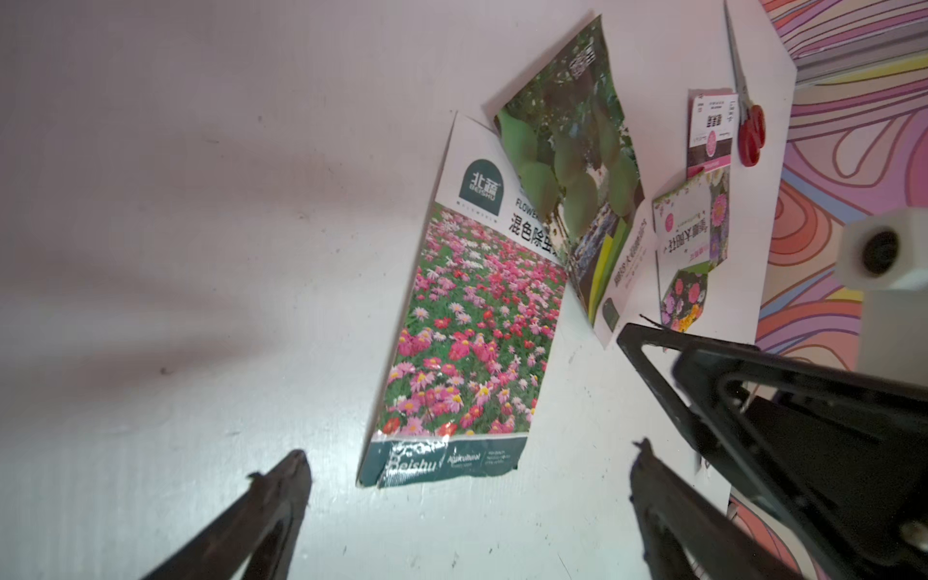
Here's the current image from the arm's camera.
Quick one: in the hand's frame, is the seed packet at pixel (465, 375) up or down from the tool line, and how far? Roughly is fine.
Move 3 cm down.
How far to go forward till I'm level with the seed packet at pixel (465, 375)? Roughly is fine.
Looks like 7 cm.
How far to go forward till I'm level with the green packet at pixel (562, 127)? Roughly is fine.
Looks like 15 cm.
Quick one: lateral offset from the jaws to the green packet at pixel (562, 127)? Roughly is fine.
6 cm right, roughly.
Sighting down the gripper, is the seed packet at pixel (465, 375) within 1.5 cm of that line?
No
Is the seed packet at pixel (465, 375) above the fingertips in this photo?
Yes.
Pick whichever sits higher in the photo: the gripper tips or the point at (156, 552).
The gripper tips are higher in the photo.
